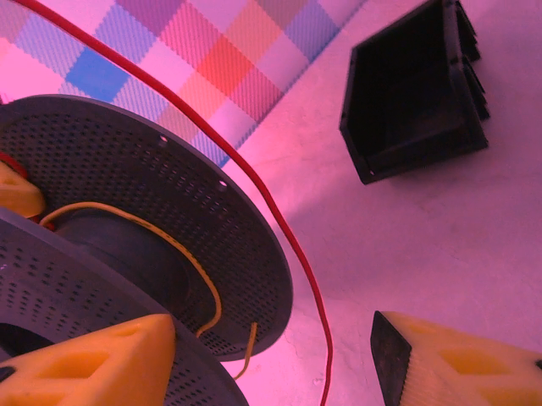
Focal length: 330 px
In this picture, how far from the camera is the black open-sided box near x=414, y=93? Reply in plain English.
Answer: The distance between the camera and the black open-sided box near x=414, y=93 comes out to 40.7 centimeters.
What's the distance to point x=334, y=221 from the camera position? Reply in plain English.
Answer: The distance from the camera to point x=334, y=221 is 40.1 centimeters.
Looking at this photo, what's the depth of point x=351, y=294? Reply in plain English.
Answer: Measured from the camera, point x=351, y=294 is 33.3 centimeters away.
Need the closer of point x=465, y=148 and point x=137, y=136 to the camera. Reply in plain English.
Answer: For point x=465, y=148 versus point x=137, y=136, closer to the camera is point x=137, y=136.
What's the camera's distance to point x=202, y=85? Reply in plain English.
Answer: From where the picture was taken, point x=202, y=85 is about 69.6 centimeters away.
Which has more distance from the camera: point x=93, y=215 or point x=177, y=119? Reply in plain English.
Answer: Looking at point x=177, y=119 and point x=93, y=215, the one further back is point x=177, y=119.
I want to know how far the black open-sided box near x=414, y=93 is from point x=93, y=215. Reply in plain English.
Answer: Straight-line distance, the black open-sided box near x=414, y=93 to point x=93, y=215: 38.9 centimeters.
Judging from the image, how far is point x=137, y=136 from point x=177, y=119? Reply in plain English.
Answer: The distance separating point x=137, y=136 and point x=177, y=119 is roughly 62.5 centimeters.
